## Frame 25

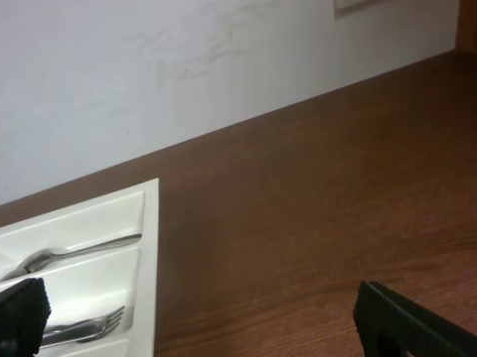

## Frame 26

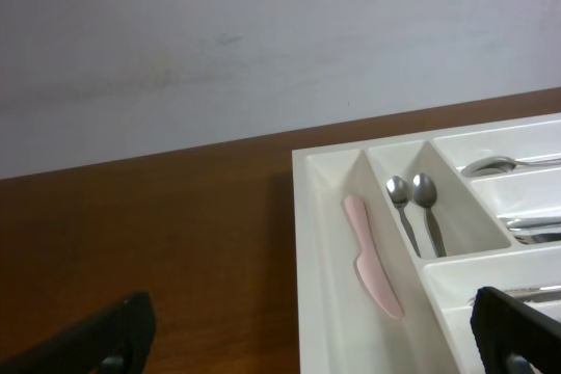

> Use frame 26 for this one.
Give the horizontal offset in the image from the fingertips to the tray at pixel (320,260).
Right: 0.4 cm.
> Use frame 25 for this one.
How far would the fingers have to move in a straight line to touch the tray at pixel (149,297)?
Roughly 18.3 cm.
